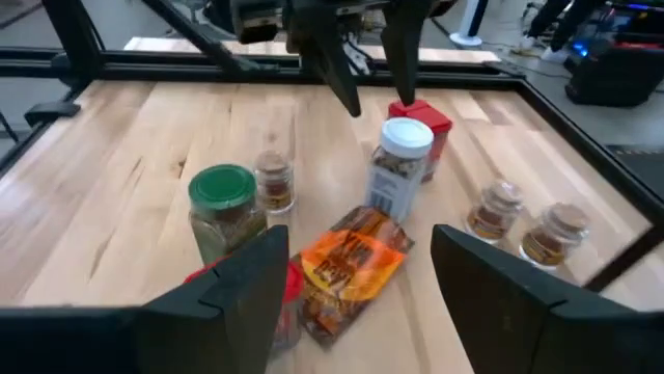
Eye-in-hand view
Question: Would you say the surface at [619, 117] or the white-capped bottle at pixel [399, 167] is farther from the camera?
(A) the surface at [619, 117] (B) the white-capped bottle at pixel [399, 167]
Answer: (A) the surface at [619, 117]

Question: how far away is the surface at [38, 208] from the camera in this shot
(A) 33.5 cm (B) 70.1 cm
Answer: (A) 33.5 cm

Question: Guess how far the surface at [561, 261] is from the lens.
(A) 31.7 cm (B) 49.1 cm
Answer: (A) 31.7 cm

